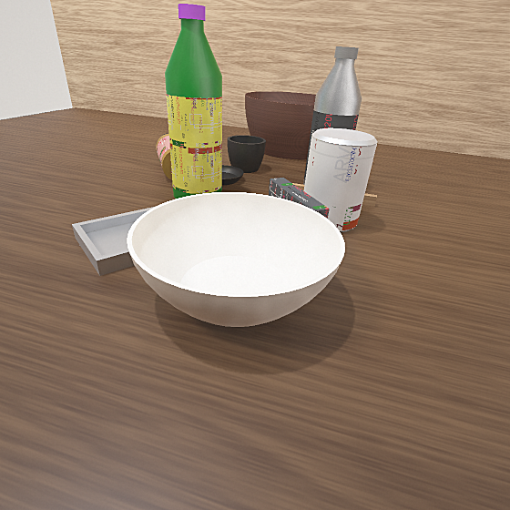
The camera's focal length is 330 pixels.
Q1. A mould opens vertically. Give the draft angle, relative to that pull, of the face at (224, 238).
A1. 39 degrees

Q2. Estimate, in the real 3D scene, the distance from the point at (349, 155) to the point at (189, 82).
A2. 19.9 cm

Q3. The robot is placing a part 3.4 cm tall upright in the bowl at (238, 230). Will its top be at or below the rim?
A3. yes

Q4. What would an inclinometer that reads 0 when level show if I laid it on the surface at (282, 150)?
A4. 65 degrees

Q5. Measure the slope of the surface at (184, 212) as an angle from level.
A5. 71 degrees

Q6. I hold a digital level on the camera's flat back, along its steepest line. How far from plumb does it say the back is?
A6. 31 degrees

